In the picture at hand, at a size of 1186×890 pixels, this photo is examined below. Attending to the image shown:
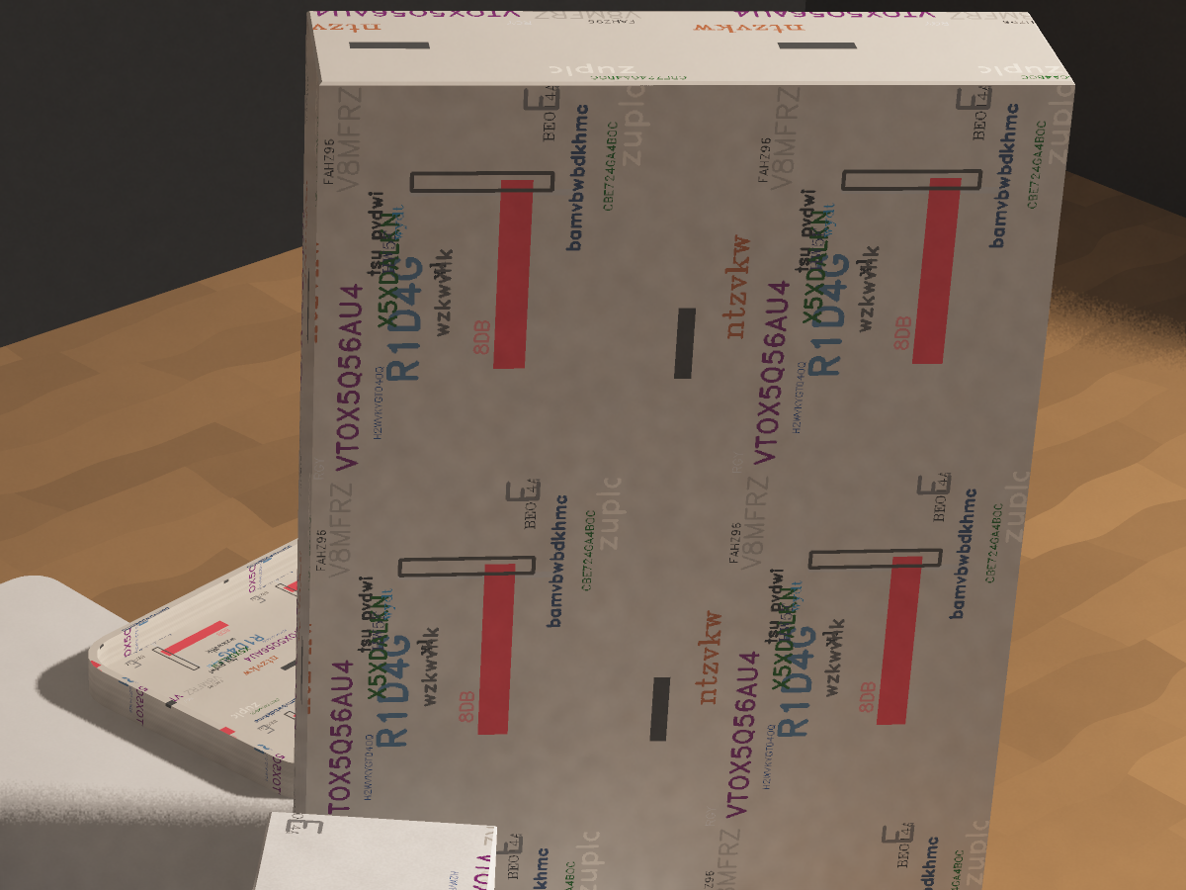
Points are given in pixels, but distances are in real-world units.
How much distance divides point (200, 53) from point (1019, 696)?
7.850ft

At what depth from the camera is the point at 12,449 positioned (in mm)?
1371

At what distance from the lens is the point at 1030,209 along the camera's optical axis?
1.01m

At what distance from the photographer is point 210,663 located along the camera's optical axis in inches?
48.48

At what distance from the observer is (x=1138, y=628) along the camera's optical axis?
1.29 metres

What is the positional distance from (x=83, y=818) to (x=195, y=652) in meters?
0.10

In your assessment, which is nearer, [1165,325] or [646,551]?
[646,551]

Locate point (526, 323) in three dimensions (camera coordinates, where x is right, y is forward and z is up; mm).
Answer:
(-18, 1008, 33)

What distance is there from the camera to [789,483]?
1041mm

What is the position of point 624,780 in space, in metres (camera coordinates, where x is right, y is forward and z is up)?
(0.009, 1.079, -0.097)

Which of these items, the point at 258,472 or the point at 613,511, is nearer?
the point at 613,511

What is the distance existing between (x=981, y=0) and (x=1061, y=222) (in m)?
0.12

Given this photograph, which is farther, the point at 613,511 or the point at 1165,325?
the point at 1165,325

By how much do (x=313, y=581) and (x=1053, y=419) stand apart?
0.48m

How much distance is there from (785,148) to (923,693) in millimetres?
178

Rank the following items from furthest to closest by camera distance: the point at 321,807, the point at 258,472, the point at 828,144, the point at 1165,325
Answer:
the point at 1165,325
the point at 258,472
the point at 321,807
the point at 828,144

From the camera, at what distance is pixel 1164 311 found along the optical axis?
153.1 cm

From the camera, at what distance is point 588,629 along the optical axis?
105.4cm

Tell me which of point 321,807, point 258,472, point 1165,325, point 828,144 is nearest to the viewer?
point 828,144

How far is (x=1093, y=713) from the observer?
124.1 centimetres

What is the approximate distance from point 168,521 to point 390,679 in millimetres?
292

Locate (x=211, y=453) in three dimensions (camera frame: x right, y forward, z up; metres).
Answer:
(-0.140, 1.376, -0.003)

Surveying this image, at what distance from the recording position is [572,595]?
1.05m
